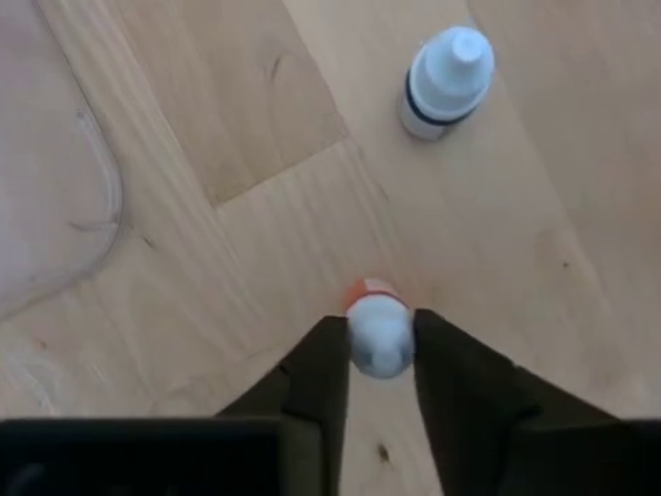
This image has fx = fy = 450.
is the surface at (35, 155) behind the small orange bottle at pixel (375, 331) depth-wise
Yes.
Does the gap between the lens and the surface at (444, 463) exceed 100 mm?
No.
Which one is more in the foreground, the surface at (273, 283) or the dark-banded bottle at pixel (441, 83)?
The dark-banded bottle at pixel (441, 83).
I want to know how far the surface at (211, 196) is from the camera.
Around 134 mm.
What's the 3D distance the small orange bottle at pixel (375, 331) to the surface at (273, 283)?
Around 46 mm.
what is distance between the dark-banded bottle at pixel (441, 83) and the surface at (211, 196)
Around 76 mm.
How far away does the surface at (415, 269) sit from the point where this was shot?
Around 130 mm.
